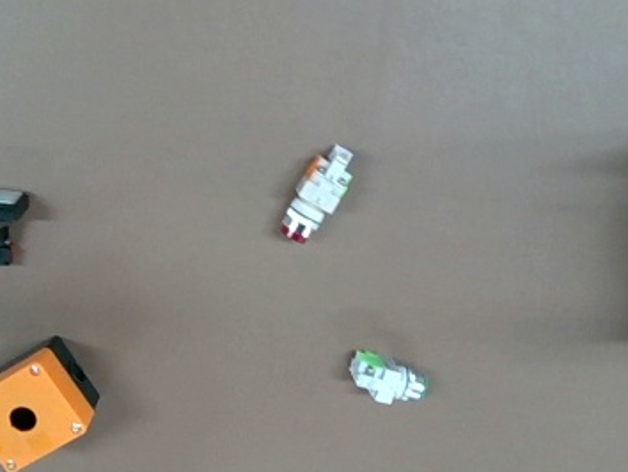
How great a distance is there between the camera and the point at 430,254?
1.966 feet

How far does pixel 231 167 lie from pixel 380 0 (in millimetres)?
175

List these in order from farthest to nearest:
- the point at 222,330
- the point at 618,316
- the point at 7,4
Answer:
1. the point at 618,316
2. the point at 222,330
3. the point at 7,4

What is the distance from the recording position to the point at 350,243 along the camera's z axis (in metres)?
0.589

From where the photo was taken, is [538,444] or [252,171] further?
[538,444]

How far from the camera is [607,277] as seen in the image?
2.044 ft

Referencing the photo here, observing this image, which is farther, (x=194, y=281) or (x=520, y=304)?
(x=520, y=304)

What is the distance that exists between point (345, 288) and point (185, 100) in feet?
0.678

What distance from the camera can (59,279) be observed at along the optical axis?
564 mm

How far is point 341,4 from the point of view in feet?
1.792

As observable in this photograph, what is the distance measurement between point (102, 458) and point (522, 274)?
0.409 m

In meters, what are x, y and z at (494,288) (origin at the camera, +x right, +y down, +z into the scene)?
(0.155, 0.046, 0.613)

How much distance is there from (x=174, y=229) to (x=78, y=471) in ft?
0.799

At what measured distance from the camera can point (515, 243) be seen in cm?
60.6

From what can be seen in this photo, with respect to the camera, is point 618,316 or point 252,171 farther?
point 618,316

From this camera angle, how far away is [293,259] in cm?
58.6

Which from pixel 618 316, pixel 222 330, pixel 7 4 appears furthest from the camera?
pixel 618 316

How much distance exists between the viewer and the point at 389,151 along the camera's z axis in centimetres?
57.6

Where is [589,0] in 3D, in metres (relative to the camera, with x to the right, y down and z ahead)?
(0.217, -0.186, 0.570)

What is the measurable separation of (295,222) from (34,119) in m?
0.224

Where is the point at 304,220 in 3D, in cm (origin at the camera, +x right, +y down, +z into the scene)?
(-0.9, -1.2, 55.2)

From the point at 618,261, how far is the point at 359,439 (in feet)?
0.906

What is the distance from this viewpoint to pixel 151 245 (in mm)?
568
